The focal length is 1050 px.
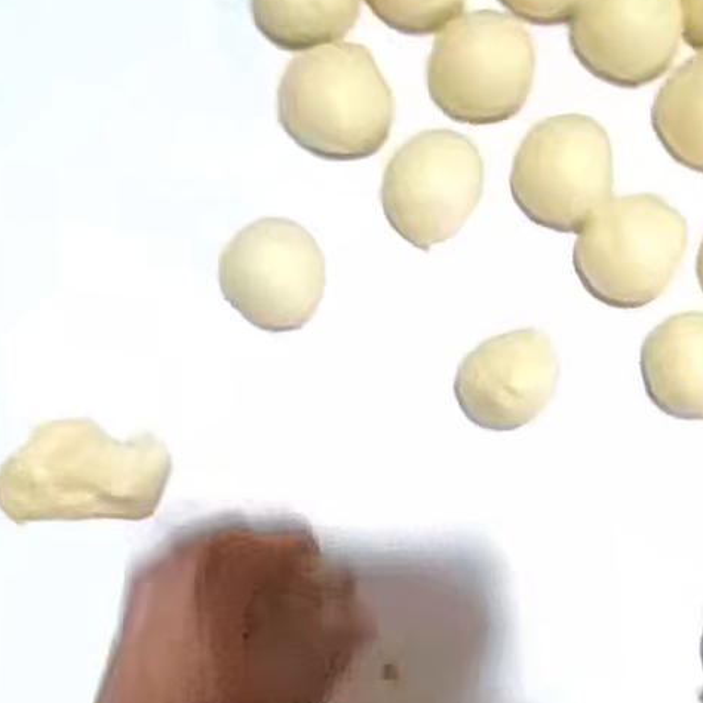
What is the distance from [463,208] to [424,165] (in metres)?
0.027

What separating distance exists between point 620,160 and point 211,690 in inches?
11.51

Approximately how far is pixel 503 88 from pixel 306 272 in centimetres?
11.5

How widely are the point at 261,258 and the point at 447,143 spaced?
0.093 meters

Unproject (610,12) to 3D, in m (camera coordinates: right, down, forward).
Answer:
(0.113, -0.146, 0.463)

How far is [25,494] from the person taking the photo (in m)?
0.455

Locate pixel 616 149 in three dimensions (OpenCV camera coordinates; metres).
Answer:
(0.121, -0.092, 0.480)

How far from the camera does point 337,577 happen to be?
442 mm

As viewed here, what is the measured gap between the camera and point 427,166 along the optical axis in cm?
45.7

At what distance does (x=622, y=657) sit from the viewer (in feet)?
1.737

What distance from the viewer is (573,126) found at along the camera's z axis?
1.467 ft

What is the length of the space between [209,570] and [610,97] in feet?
0.886

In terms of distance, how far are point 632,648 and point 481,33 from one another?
0.311 meters

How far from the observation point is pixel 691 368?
44.7 centimetres

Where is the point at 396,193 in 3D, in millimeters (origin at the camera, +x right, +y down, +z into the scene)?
(20, -68, 463)

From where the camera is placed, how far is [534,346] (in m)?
0.436

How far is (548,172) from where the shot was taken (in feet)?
1.503

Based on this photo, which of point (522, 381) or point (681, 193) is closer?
point (522, 381)

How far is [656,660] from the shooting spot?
20.51 inches
